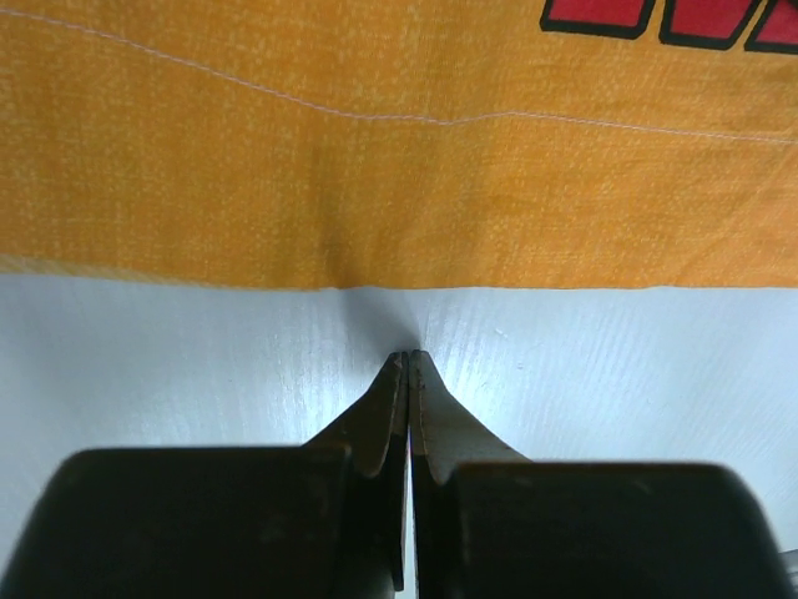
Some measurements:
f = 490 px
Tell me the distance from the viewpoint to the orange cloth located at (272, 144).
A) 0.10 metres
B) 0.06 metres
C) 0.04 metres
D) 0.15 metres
A)
